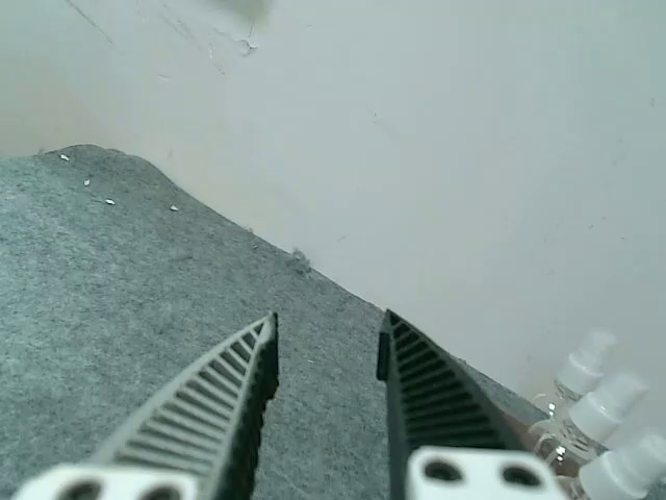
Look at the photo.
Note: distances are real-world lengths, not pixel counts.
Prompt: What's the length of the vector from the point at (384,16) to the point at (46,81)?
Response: 455 mm.

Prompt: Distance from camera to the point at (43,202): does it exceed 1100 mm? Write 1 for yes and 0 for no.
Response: 0

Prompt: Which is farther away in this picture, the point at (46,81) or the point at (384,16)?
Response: The point at (46,81).

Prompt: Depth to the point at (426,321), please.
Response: 510 mm.

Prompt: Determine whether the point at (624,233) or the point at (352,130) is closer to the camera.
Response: The point at (624,233).

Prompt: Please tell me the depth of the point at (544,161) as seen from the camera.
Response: 423 mm.

